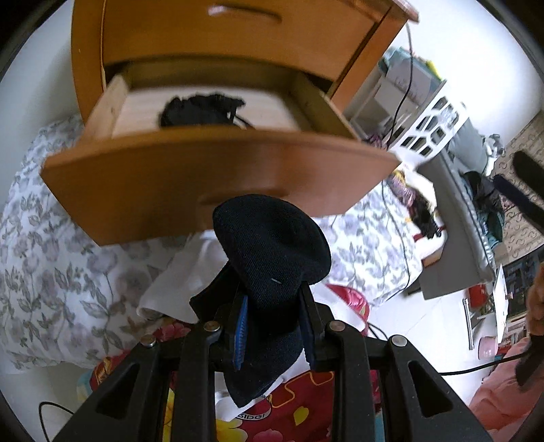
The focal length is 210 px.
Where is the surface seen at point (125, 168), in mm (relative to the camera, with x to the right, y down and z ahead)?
(-105, -47, 119)

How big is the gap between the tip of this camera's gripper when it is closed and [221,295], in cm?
3.5

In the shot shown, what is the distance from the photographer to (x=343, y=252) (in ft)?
1.520

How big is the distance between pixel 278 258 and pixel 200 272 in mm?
126

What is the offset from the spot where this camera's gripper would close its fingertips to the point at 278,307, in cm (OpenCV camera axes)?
(0.4, 0.6, -2.0)

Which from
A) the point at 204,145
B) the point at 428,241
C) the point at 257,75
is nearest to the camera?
the point at 204,145

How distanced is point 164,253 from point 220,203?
0.197m

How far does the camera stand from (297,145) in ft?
0.524

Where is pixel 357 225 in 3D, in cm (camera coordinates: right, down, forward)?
(22.7, -1.9, 51.7)

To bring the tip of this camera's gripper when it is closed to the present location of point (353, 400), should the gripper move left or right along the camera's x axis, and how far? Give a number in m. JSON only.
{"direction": "right", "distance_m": 0.023}

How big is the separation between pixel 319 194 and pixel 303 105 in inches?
9.25

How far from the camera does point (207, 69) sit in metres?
0.294

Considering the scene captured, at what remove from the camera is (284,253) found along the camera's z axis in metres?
0.127

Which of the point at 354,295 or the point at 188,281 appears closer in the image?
the point at 188,281

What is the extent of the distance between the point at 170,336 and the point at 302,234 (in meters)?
0.170

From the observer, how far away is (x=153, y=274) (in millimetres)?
311

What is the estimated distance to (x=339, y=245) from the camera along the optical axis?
46.8 cm

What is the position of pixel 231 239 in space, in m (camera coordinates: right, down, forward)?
(-0.023, 0.004, 0.120)

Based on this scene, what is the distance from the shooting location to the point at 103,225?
163 mm

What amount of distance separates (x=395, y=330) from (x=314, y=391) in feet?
3.448

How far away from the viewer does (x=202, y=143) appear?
0.129 metres

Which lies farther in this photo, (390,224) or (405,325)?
(405,325)

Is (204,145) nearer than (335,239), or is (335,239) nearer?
(204,145)

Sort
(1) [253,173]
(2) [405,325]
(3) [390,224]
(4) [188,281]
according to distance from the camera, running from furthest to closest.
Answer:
1. (2) [405,325]
2. (3) [390,224]
3. (4) [188,281]
4. (1) [253,173]

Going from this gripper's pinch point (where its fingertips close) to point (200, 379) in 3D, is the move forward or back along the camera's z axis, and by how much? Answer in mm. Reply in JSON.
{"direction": "back", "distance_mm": 81}

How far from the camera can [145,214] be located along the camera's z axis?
176 millimetres

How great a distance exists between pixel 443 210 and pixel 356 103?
0.646 meters
